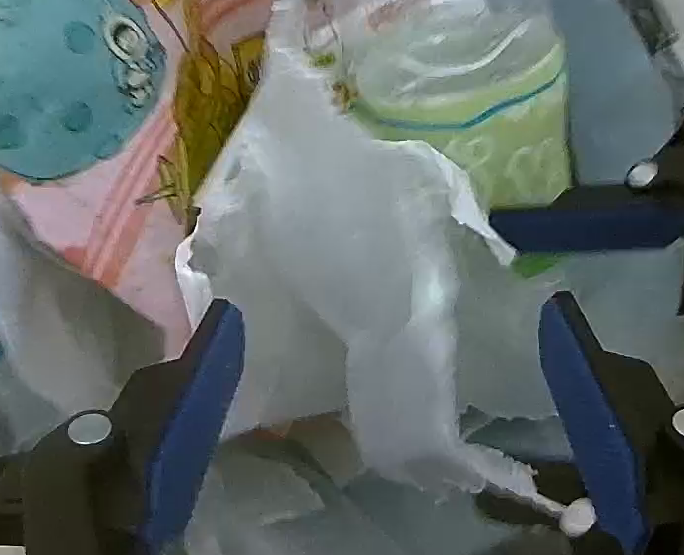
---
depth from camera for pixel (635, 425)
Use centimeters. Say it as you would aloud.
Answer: Eight centimetres.
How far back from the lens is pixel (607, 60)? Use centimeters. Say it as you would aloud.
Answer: Nineteen centimetres.
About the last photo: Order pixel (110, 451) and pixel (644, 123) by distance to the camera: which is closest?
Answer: Pixel (110, 451).
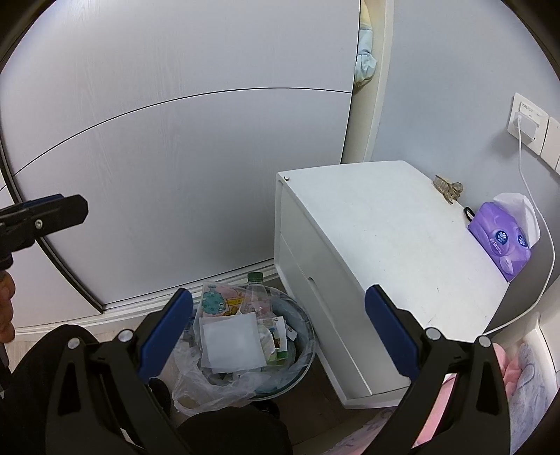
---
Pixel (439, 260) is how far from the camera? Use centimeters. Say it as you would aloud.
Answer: Twenty-two centimetres.
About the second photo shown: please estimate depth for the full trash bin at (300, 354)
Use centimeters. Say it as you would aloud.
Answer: Thirty-seven centimetres.
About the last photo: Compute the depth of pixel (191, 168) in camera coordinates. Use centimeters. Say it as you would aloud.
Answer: Forty-two centimetres.
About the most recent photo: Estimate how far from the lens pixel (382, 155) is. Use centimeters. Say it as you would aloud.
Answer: Fifty-two centimetres.
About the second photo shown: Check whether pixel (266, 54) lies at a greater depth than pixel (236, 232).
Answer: No.
